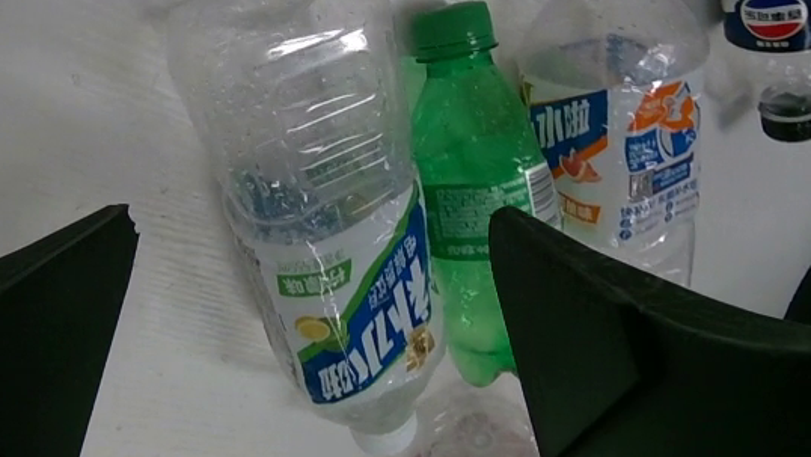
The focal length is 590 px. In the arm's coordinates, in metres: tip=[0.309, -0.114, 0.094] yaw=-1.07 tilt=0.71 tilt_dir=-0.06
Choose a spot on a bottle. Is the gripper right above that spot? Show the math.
Bottle: at (611, 58)
Going straight down, the gripper lands at: (231, 141)
Error right in the image ≈ 0.132 m
Error up in the image ≈ 0.027 m
Image right, in the arm's axes = (cos(yaw), sin(yaw)) = (cos(-1.07), sin(-1.07)) = (0.480, -0.877)
Image up, in the arm's axes = (-sin(yaw), cos(yaw)) = (0.877, 0.480)
Move = error right × image right + error up × image up = 0.132 × (0.480, -0.877) + 0.027 × (0.877, 0.480) = (0.087, -0.103) m
Target = tip + move = (0.309, -0.114) + (0.087, -0.103) = (0.396, -0.217) m
Distance to move = √(0.087² + (-0.103)²) = 0.135 m
Lined up (within 0.02 m)? 0.135 ≥ 0.02, so no
